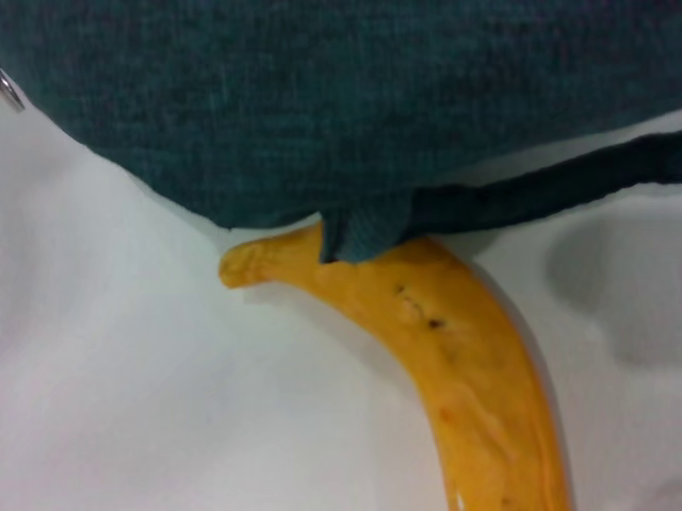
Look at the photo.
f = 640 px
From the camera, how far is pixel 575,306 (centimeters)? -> 20.9 cm.
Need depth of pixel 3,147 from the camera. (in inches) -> 9.6 in.
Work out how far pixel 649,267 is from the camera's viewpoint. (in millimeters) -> 210 mm.
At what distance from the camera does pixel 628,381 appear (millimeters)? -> 202 mm.
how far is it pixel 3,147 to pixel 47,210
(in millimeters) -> 32 mm.
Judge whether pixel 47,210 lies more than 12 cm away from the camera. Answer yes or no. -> Yes.
